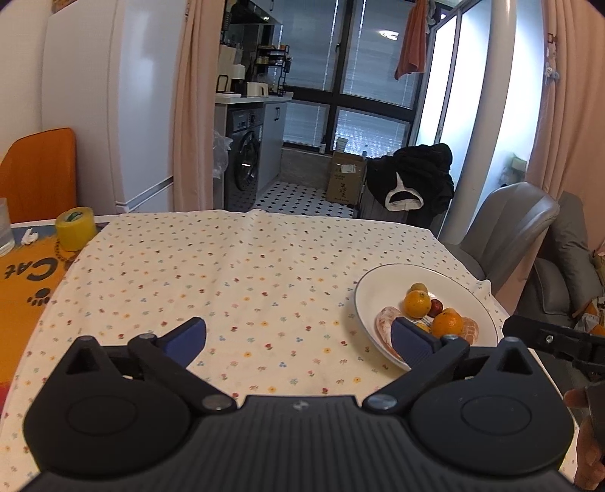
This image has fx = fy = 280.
Input: Give me the depth of the surface at <449, 255>.
A) 53.5 centimetres B) 31.1 centimetres
Output: A) 53.5 centimetres
Input: Say the depth of the surface at <362, 202>.
A) 64.5 centimetres B) 137.3 centimetres
Output: B) 137.3 centimetres
Input: Please give distance of the surface at <360, 25> from the surface at <124, 66>.
A) 1049.6 centimetres B) 240.2 centimetres C) 392.7 centimetres D) 642.0 centimetres
Output: B) 240.2 centimetres
Input: Of the surface at <124, 66> and the surface at <114, 184>, is the latter farther from the camera?
A) No B) Yes
Output: B) Yes
Input: Depth reading at the surface at <248, 478>?
A) 8.1 centimetres B) 3.7 centimetres
Output: B) 3.7 centimetres
Input: So how much further back is the surface at <360, 25> than the surface at <228, 310>, then?
A) 166.6 centimetres B) 101.4 centimetres C) 273.9 centimetres
Output: A) 166.6 centimetres
